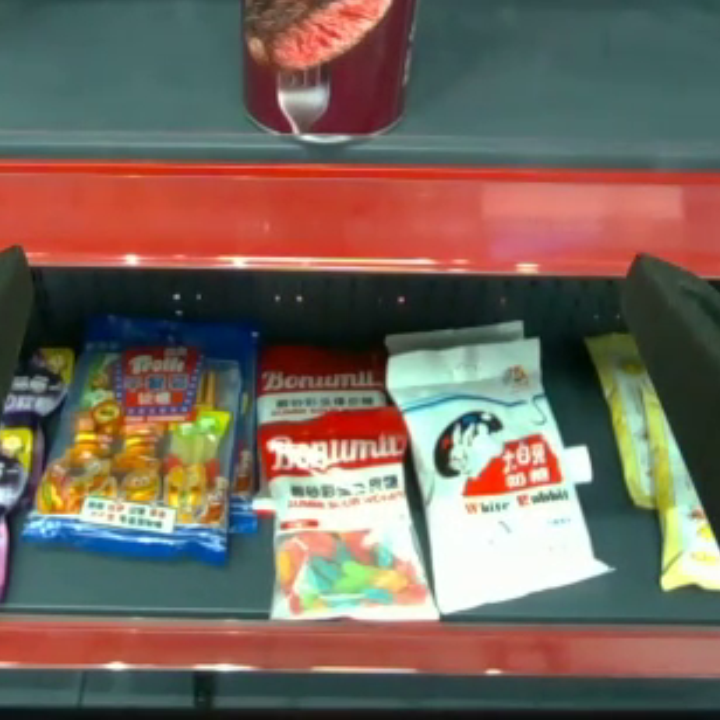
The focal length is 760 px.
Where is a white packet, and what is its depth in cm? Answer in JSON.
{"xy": [513, 543], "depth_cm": 59.5}
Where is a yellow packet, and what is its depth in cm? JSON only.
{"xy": [615, 354], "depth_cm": 74.2}
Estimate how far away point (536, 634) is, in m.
0.575
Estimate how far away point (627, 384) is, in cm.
71.0
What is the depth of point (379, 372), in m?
0.715
